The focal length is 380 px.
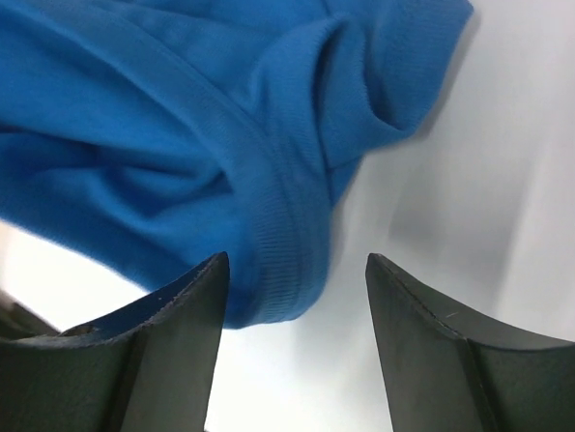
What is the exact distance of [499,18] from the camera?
5.52 inches

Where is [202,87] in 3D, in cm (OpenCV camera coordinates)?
(-3.5, -5.4, 15.9)

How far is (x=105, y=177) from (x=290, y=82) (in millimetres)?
93

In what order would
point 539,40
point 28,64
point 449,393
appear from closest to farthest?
point 449,393 < point 539,40 < point 28,64

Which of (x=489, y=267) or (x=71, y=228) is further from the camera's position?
(x=71, y=228)

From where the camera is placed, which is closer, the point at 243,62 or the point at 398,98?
the point at 398,98

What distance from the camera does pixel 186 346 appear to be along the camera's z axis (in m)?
0.093

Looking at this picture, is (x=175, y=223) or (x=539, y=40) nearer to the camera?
(x=539, y=40)

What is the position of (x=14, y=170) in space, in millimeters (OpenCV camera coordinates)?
(-118, -20, 167)

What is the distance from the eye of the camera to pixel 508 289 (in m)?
0.137

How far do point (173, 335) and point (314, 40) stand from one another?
0.396 feet

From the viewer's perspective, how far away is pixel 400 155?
0.159 meters

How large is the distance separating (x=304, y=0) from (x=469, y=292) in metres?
0.143

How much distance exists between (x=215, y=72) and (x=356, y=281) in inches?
4.39

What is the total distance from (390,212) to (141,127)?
0.368 feet

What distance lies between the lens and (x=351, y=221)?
0.559 feet

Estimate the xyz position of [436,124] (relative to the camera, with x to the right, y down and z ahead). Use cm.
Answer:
(6.1, -3.7, 15.2)

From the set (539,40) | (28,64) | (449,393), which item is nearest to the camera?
(449,393)

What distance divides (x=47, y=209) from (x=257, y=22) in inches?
4.88

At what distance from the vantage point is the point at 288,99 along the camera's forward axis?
155mm

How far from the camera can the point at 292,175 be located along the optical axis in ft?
0.508

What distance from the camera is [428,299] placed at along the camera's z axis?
0.096 meters

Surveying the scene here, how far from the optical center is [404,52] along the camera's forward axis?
143 mm
